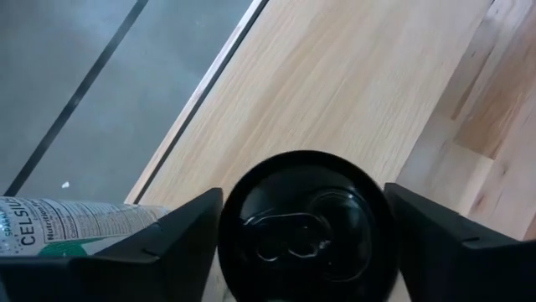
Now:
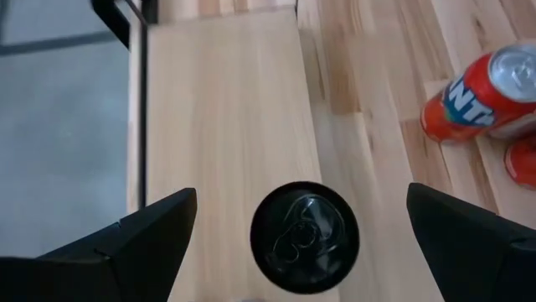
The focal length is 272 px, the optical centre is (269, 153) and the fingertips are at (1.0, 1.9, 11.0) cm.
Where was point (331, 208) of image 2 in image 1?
[369, 224]
